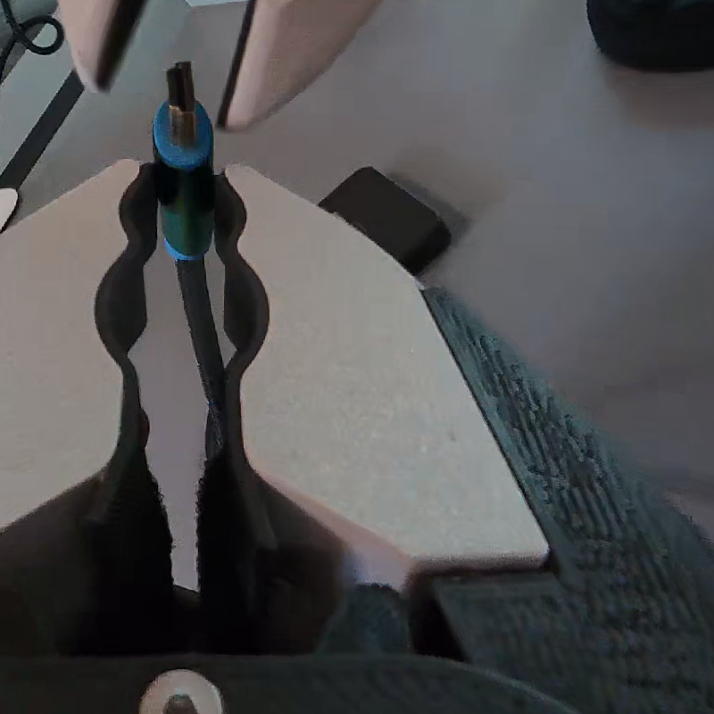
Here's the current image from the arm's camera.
I'd like to know which is nearer the camera: the HDMI plug @ 183,187 or the small black box @ 388,215.
The HDMI plug.
Depth reading at point 493,159 in inches? Round it. Spell it out.
Twelve inches.
which of point 121,138 and point 505,76 does the camera see from farther away
Point 121,138.
How far away does point 87,124 sit from the point where this was shot in inches? Round it. Spell it out.
Twenty-one inches.
how far is it the small black box @ 388,215 to point 9,411
Give it in inches. Round it. Spell it out.
Ten inches.
Find the distance between point 516,122 and the camera. Give it in inches. Round it. Spell it out.
Thirteen inches.
